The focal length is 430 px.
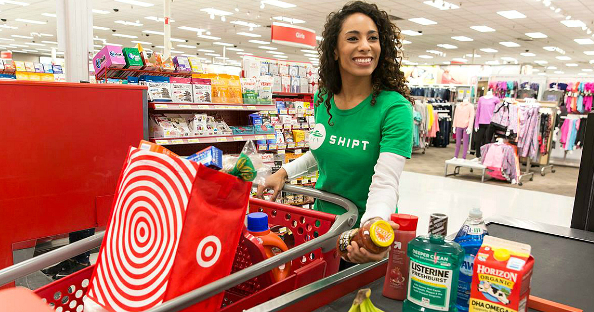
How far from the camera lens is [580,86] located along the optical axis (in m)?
9.97

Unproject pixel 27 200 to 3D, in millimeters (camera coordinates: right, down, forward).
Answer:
(-1617, 266, 2572)

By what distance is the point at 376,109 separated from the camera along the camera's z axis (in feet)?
4.68

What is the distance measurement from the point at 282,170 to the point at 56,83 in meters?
1.77

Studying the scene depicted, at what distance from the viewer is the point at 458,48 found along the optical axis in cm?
2045

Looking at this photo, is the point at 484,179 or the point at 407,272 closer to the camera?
the point at 407,272

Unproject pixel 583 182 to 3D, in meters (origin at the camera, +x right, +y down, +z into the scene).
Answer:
(1.22, 0.11, 1.82)

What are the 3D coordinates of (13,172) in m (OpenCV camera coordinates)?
(-1.65, 0.10, 2.50)

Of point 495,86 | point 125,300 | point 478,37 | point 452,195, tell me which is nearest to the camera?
point 125,300

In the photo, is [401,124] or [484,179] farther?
[484,179]

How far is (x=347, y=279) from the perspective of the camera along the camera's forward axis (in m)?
1.07

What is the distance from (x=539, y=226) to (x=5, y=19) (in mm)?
19270

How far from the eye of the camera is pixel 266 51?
24.4 m

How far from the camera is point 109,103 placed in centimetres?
290

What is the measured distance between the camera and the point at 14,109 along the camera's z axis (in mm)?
2461

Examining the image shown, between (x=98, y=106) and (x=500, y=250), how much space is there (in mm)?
2692

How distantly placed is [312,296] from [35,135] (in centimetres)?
230

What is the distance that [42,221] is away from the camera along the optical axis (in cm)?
265

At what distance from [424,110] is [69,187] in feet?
34.1

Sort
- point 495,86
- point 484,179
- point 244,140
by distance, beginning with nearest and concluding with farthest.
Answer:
point 244,140 → point 484,179 → point 495,86

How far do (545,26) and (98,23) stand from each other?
1598cm

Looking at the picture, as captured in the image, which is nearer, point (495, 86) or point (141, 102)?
point (141, 102)

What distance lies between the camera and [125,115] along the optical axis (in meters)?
3.02
